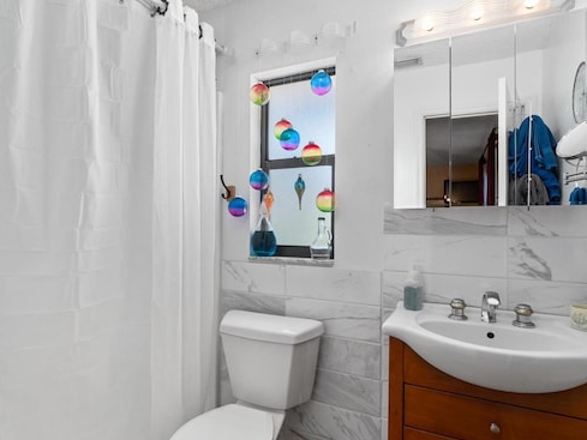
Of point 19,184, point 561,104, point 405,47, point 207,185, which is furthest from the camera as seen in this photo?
point 207,185

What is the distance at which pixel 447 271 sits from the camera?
143 cm

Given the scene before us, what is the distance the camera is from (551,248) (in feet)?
4.20

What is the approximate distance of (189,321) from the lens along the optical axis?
1.63 metres

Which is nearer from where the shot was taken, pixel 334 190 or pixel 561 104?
pixel 561 104

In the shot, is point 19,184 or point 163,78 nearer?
point 19,184

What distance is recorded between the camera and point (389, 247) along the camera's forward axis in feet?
5.05

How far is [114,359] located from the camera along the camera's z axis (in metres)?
1.37

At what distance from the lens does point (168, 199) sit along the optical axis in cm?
150

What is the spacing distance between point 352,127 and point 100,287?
3.93 feet

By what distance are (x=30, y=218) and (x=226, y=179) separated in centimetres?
97

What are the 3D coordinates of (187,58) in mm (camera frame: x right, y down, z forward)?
(-468, -717, 1636)

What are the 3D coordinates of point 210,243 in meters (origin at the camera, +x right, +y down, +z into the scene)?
(-0.40, 0.12, 1.76)

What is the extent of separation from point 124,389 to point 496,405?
4.28ft

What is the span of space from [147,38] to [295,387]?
1558 millimetres

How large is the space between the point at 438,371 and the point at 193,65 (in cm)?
156

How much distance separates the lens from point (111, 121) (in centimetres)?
136

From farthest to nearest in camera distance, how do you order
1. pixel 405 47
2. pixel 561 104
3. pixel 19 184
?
pixel 405 47
pixel 561 104
pixel 19 184

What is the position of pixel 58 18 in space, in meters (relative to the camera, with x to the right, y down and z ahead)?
(-0.73, -0.62, 1.15)

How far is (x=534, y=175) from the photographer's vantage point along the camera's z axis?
49.9 inches

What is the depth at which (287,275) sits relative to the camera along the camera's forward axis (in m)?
1.74

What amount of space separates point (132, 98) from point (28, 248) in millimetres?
687
